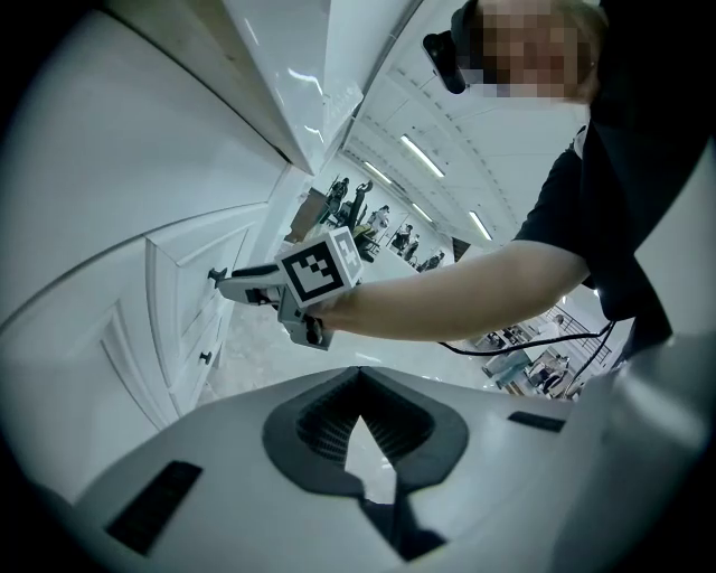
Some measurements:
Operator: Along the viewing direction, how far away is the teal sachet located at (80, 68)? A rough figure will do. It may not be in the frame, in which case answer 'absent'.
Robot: absent
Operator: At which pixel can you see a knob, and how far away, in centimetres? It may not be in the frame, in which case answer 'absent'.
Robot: (214, 274), 20 centimeters
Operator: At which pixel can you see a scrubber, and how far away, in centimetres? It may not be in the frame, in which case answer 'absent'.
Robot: absent
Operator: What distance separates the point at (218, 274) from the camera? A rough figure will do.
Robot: 21 centimeters
